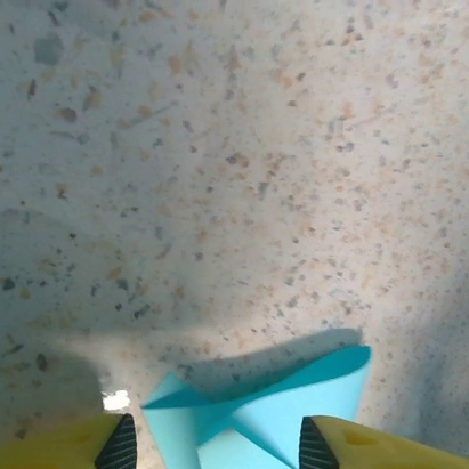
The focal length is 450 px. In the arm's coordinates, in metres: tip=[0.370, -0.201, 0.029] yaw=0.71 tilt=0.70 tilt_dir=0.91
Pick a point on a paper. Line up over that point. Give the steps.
Paper: at (229, 451)
Spot straight below the gripper: (172, 399)
Offset right in the image ~ 0.014 m
Offset up in the image ~ -0.020 m
Image right, in the arm's axes = (cos(yaw), sin(yaw)) = (cos(0.71), sin(0.71)) = (0.758, 0.652)
Image up, in the arm's axes = (-sin(yaw), cos(yaw)) = (-0.652, 0.758)
Move = offset right * image right + offset up * image up = 0.014 * (0.758, 0.652) + (-0.020) * (-0.652, 0.758) = (0.024, -0.006) m
Target = tip + move = (0.370, -0.201) + (0.024, -0.006) = (0.394, -0.207) m
Distance to move = sqrt(0.024**2 + (-0.006)**2) = 0.025 m
Lined up to begin with (within 0.02 m)? 0.025 >= 0.02, so no
